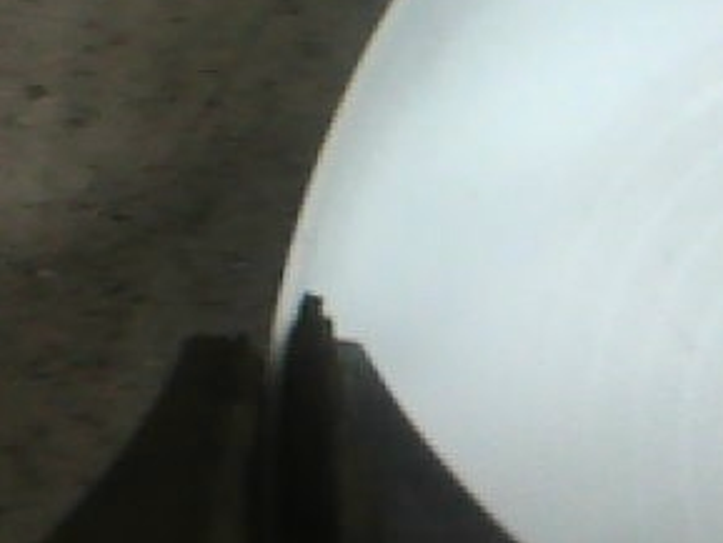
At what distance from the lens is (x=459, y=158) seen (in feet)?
0.515

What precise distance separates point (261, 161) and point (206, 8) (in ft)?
0.100

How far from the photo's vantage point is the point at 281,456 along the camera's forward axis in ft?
0.385

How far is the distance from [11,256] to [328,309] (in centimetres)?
7.6

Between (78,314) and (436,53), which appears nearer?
(436,53)

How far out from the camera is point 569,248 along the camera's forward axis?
0.163 meters

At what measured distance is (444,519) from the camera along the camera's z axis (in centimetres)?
8.9

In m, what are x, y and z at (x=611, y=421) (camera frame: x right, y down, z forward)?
(0.032, 0.019, 0.166)

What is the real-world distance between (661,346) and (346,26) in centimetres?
9.2

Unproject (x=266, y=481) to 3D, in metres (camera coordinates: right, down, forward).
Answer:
(-0.009, 0.020, 0.118)

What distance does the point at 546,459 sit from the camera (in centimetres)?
16.2

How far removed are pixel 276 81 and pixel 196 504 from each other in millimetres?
143

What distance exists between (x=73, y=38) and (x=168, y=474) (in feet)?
0.448

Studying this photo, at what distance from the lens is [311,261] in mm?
147

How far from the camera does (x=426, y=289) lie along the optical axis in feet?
0.509

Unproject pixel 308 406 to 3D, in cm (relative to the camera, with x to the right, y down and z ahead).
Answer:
(-0.5, 1.2, 11.0)

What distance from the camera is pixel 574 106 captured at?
0.163 metres

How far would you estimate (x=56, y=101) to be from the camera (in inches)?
8.26

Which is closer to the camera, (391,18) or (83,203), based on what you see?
(391,18)

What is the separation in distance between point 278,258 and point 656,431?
0.075 metres

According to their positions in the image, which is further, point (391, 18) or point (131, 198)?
point (131, 198)
